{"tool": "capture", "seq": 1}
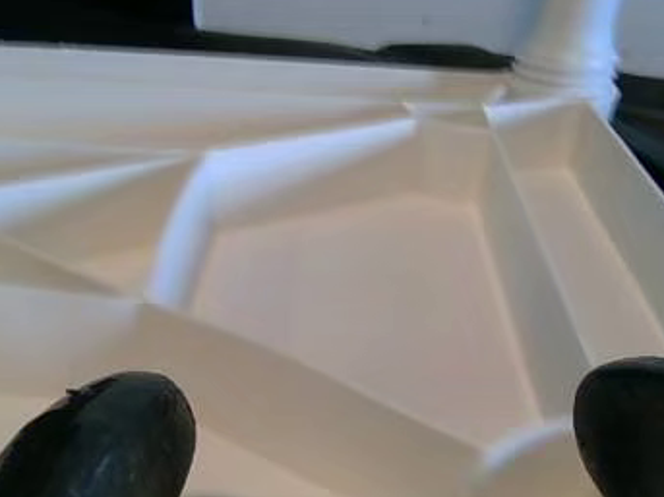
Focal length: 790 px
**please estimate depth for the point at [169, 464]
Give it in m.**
The distance from the camera to the point at [169, 464] is 0.091 metres.

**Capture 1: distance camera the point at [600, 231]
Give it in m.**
The estimated depth of the point at [600, 231] from the camera is 0.281 metres.

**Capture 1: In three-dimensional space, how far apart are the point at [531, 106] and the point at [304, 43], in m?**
The real-world distance between the point at [531, 106] and the point at [304, 43] is approximately 0.237 metres.

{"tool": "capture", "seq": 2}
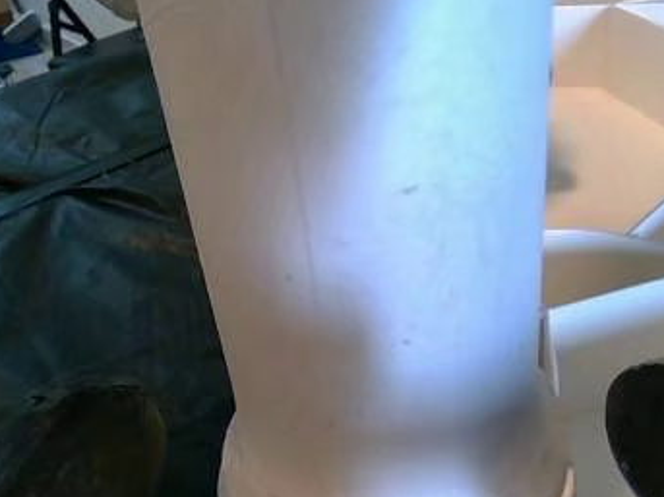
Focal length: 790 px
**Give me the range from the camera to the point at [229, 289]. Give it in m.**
The distance between the lens and the point at [229, 289] is 0.086 metres.

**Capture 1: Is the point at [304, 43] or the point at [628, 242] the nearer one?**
For the point at [304, 43] versus the point at [628, 242], closer to the camera is the point at [628, 242].

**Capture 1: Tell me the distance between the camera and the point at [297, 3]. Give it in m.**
Seen from the camera, the point at [297, 3] lies at a depth of 0.529 metres.

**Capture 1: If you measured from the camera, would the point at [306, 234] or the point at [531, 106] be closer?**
Of the point at [306, 234] and the point at [531, 106], the one in front from the camera's view is the point at [306, 234].

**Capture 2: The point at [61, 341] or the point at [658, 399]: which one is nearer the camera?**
The nearer to the camera, of the point at [61, 341] and the point at [658, 399], is the point at [658, 399].

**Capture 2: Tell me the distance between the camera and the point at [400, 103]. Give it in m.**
The estimated depth of the point at [400, 103] from the camera is 0.070 metres.

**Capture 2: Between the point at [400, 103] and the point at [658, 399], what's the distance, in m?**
The vector from the point at [400, 103] to the point at [658, 399] has a length of 0.046 metres.

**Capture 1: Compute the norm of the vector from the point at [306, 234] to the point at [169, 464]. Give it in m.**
The point at [306, 234] and the point at [169, 464] are 0.173 metres apart.

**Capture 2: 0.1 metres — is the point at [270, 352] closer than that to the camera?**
Yes

